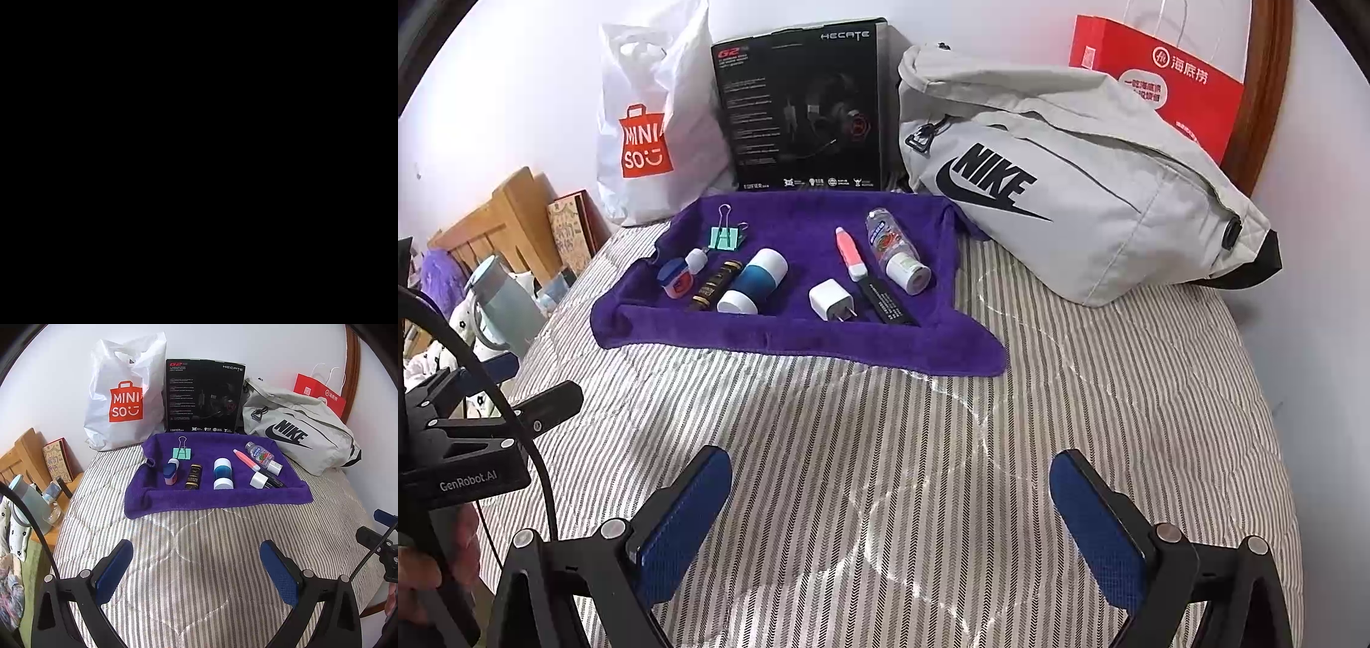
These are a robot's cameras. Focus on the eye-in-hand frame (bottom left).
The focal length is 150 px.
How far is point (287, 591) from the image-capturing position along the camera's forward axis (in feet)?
0.204

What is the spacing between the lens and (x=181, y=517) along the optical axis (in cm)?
25.7

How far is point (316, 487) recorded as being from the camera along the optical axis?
325 mm

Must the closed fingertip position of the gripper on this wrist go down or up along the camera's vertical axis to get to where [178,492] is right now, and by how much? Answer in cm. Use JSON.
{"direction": "up", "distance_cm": 4.3}

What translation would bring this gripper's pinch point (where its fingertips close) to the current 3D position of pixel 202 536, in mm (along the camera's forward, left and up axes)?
(106, -9, -27)

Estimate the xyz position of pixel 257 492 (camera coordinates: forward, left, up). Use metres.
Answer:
(0.254, -0.107, 0.008)

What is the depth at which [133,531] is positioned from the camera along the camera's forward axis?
23.5 cm

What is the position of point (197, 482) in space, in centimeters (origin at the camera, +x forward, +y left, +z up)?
(29.2, -0.2, 2.9)

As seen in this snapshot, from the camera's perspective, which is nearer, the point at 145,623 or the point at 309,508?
the point at 145,623

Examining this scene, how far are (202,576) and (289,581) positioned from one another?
0.498 feet

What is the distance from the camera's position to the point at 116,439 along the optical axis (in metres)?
0.348

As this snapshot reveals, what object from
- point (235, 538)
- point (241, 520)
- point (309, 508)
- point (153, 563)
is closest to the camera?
point (153, 563)

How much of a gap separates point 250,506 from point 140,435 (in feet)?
1.061

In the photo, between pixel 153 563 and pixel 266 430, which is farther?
pixel 266 430

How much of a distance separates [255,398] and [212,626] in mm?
506

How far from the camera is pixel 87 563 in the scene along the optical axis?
18.7 centimetres

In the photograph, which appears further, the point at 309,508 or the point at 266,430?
the point at 266,430

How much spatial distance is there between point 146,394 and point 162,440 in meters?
0.128

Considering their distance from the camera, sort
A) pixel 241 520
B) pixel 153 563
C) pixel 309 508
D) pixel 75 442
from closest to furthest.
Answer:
pixel 153 563 → pixel 241 520 → pixel 309 508 → pixel 75 442

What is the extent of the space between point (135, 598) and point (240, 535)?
0.190 metres

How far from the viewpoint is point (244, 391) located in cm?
36.0

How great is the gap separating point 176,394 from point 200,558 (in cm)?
39.0

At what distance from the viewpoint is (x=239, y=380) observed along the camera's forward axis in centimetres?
31.3

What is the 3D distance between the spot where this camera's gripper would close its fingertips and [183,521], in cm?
12.4

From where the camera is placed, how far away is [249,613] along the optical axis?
15.6 cm

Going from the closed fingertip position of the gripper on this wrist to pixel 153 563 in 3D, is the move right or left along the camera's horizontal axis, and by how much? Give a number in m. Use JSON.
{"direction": "left", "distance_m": 0.063}

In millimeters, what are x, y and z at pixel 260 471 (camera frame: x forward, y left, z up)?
(324, -147, 59)
